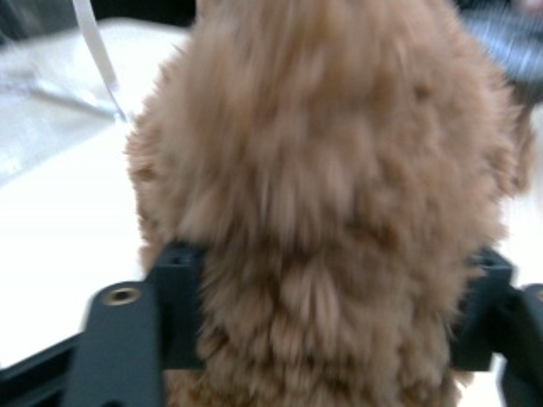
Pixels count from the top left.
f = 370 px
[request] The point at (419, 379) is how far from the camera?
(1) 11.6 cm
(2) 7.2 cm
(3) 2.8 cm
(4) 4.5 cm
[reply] 2
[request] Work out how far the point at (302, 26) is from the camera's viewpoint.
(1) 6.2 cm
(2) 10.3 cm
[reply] 1
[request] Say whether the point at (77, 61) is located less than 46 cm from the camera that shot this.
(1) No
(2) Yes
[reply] 2
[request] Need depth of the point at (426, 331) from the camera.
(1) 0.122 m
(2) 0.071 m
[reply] 2
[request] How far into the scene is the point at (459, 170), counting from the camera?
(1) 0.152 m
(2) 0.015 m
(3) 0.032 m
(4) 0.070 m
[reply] 4
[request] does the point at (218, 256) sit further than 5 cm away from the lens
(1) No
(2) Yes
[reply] 2
